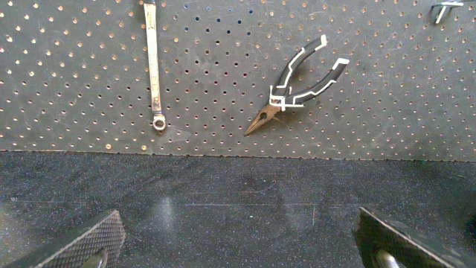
The forward distance from the fingertips along the gripper's pointing direction to the pliers at column 285, row 99 is nine inches.
Only counting the approach direction, the pegboard at column 396, row 111 is forward of the fingertip plane by eleven inches.
For the fingertips to be even with the wrench at column 159, row 125, the arm must advance nine inches.
The sideways correction needed to align the end effector with the pegboard at column 396, row 111 is nine inches right.
The off-center distance of the wrench at column 159, row 125 from the gripper centerline is five inches left.
